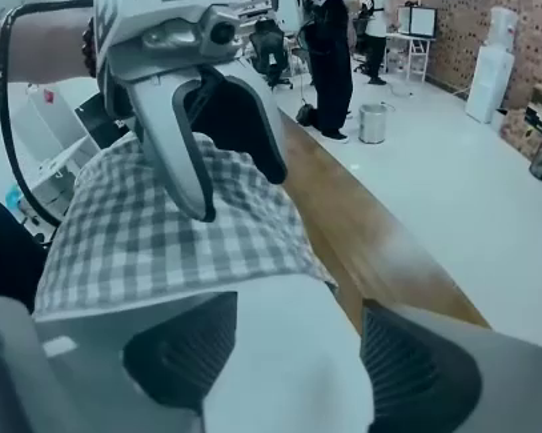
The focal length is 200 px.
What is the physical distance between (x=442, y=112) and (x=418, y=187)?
4.665ft

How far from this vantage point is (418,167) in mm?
1280

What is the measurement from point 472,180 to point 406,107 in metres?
1.31

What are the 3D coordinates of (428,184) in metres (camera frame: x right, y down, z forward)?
(1.105, -0.210, 1.167)

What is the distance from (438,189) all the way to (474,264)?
0.58 meters

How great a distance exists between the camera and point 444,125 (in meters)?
1.50

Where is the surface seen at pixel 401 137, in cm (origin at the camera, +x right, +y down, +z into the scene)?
(118.9, -71.6, 154.2)

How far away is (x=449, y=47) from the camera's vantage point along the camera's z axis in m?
1.54

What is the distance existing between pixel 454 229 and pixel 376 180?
62.4cm

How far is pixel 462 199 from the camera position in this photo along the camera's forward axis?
101.0 centimetres

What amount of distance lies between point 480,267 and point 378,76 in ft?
10.62

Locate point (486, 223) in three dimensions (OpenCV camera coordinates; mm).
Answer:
(1330, 79, 854)

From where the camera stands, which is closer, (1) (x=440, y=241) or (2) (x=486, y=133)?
(1) (x=440, y=241)

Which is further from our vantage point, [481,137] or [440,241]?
[481,137]

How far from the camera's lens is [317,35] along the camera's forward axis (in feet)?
3.57

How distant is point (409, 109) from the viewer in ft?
5.93

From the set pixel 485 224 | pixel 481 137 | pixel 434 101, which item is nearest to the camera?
pixel 485 224

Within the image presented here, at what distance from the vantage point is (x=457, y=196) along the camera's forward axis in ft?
3.39

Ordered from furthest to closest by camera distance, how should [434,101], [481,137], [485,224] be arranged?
[434,101]
[481,137]
[485,224]

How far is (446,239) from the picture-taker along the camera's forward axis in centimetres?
90.4

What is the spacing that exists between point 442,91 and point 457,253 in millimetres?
2702

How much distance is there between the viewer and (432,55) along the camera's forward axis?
1.89 meters
